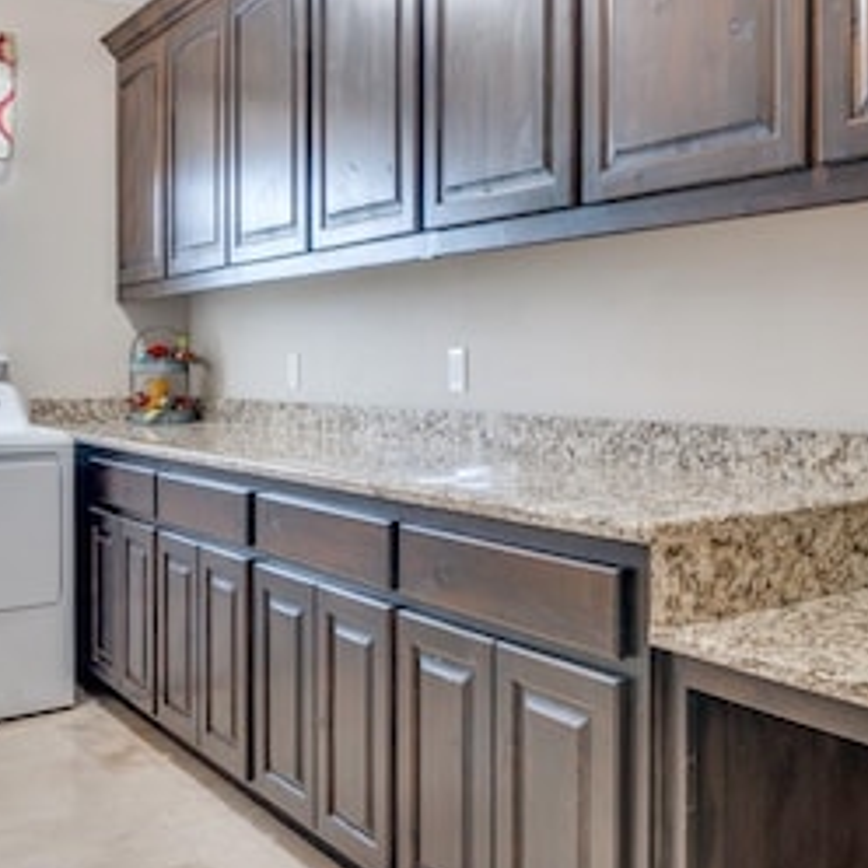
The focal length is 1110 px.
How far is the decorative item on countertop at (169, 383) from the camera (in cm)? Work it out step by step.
Edges: (159, 335), (159, 422)
Real span: about 34.1 cm
Span in pixels = 422 - 335 = 87 px
Depth = focal length * real span / span in pixels = 1110 * 34.1 / 87 = 435.1 cm
